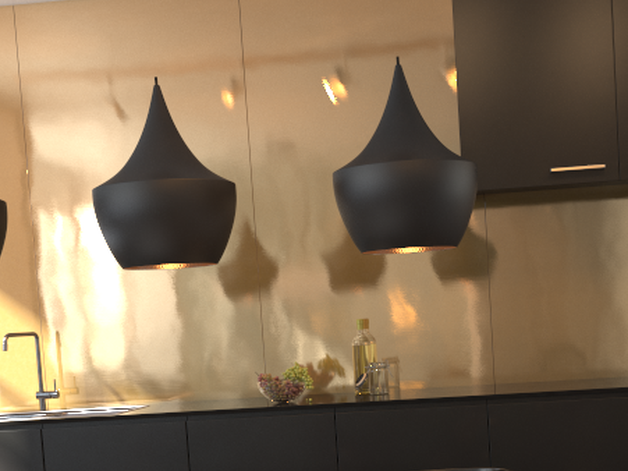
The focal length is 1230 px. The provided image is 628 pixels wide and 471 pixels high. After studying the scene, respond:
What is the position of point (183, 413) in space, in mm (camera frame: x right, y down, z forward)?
(-548, 738, 5129)

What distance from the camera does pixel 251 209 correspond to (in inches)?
231

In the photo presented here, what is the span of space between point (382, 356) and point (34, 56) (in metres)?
2.16

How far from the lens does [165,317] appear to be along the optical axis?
5.89m

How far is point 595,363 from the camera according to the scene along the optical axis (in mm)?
5566

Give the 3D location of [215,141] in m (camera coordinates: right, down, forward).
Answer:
(-0.46, -0.43, 5.91)

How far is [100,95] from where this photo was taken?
600cm

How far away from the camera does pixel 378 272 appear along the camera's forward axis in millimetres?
5748

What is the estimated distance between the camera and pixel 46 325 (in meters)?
5.98

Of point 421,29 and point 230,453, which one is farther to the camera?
point 421,29

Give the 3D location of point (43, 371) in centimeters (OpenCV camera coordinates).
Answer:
(-130, 65, 597)

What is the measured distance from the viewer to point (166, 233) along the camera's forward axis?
11.4 ft

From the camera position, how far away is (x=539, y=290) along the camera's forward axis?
563cm

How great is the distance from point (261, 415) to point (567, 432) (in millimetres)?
1267

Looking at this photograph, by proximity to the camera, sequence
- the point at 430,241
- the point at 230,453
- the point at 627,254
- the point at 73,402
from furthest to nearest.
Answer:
the point at 73,402 → the point at 627,254 → the point at 230,453 → the point at 430,241

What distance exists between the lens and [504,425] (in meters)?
4.92

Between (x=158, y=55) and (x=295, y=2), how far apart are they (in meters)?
0.69

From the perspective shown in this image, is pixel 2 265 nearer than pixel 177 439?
No

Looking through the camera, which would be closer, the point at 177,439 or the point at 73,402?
the point at 177,439

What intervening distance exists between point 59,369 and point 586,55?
111 inches

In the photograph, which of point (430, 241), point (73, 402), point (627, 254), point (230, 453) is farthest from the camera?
point (73, 402)

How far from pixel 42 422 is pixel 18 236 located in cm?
114

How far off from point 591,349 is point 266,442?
1587mm
